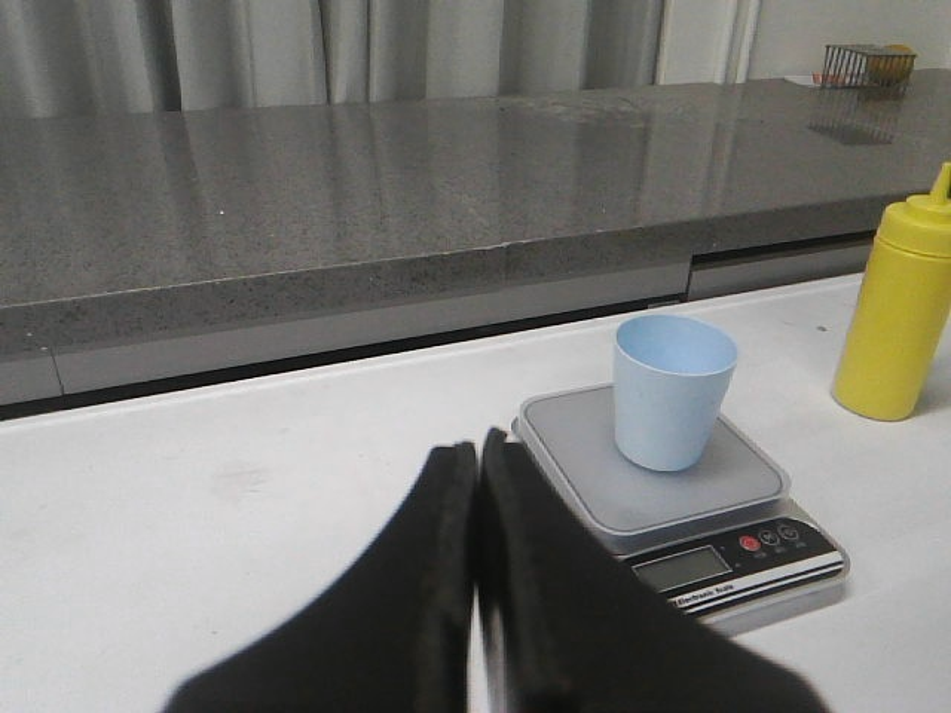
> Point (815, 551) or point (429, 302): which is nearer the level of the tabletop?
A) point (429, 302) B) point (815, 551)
B
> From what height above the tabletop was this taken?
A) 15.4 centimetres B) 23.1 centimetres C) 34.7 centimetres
C
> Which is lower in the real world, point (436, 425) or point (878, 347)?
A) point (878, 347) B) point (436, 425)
B
